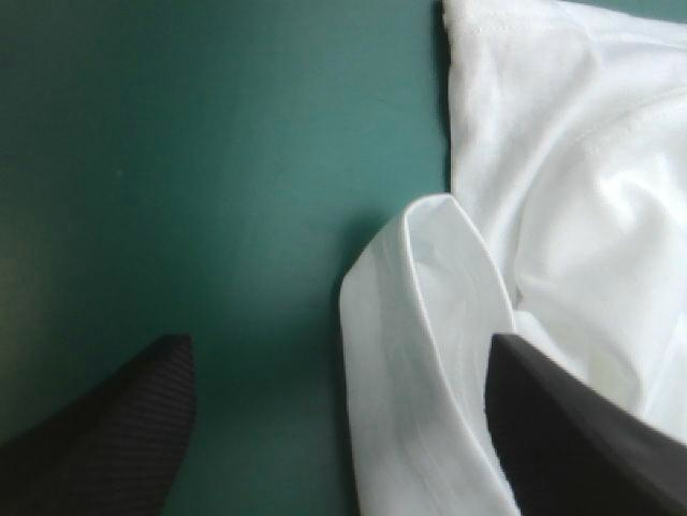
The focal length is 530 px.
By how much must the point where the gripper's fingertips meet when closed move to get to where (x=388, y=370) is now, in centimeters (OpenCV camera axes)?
(1.3, 1.0, 3.9)

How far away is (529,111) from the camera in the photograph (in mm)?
196

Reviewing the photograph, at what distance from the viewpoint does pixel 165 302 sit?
16.7cm

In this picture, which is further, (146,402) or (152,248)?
(152,248)

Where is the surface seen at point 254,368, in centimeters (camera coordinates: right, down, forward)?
(-2.7, 4.4, 17.2)

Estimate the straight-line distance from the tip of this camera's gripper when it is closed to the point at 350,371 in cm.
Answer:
5.4

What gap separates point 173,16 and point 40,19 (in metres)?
0.04

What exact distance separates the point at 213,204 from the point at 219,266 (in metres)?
0.02

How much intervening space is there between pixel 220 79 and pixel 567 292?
134 mm

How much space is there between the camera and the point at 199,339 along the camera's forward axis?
169 mm

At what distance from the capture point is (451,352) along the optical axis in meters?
0.16

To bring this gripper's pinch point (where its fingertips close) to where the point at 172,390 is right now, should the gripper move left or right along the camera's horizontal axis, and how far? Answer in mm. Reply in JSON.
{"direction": "left", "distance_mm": 34}

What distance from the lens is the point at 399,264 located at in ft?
0.52

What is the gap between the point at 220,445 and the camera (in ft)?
0.55

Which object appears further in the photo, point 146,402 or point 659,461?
point 146,402

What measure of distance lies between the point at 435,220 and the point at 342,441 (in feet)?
0.26

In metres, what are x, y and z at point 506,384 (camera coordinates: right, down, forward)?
(0.033, 0.031, 0.107)

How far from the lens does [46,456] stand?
0.234ft

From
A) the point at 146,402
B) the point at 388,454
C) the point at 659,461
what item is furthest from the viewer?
the point at 388,454

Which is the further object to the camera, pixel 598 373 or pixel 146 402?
pixel 598 373

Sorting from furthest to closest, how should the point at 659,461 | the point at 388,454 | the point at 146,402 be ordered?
1. the point at 388,454
2. the point at 146,402
3. the point at 659,461

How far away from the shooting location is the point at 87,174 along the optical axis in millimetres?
165

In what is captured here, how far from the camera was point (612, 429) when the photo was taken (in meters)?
0.08

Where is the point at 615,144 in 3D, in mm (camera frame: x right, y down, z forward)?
(97, -31, 188)

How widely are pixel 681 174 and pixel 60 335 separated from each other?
22.5cm

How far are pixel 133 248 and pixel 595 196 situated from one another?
153mm

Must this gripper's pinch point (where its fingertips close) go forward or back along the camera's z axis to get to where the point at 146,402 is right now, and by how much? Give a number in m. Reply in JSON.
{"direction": "back", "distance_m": 0.027}
